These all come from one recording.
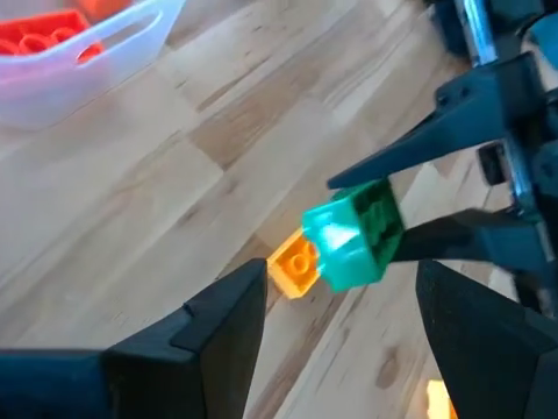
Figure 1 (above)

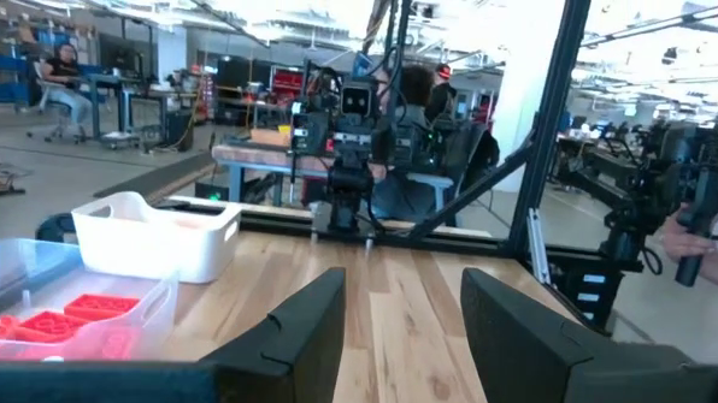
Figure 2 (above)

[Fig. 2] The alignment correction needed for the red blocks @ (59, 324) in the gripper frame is 310 mm to the left and 162 mm down.
